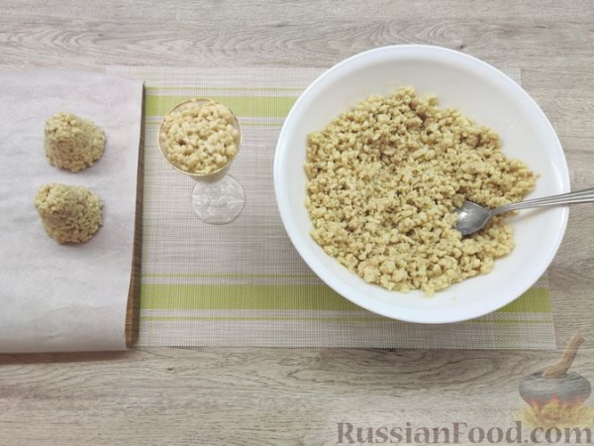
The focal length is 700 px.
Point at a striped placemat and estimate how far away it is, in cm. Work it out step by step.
Location: (261, 253)
Edges: (107, 70), (550, 348)
Apparent size = sqrt((550 - 107)^2 + (348 - 70)^2) = 523 px
Actual size ≈ 53.4 cm
Depth = focal length * actual size / apparent size = 700 * 53.4 / 523 = 71.5 cm
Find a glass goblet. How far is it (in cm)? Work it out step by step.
Location: (205, 156)
Edges: (188, 100), (226, 222)
Apparent size = sqrt((226 - 188)^2 + (222 - 100)^2) = 128 px
Actual size ≈ 11.6 cm
Depth = focal length * actual size / apparent size = 700 * 11.6 / 128 = 63.4 cm
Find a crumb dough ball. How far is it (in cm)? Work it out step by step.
Location: (68, 212)
Edges: (36, 196), (98, 227)
Apparent size = sqrt((98 - 36)^2 + (227 - 196)^2) = 69 px
Actual size ≈ 6.8 cm
Depth = focal length * actual size / apparent size = 700 * 6.8 / 69 = 69.0 cm
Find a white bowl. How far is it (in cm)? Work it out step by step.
Location: (474, 104)
Edges: (318, 78), (545, 269)
Apparent size = sqrt((545 - 318)^2 + (269 - 78)^2) = 297 px
Actual size ≈ 28.1 cm
Depth = focal length * actual size / apparent size = 700 * 28.1 / 297 = 66.2 cm
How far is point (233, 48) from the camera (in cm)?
78.8
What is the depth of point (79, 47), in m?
0.784
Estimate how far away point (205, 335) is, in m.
0.698
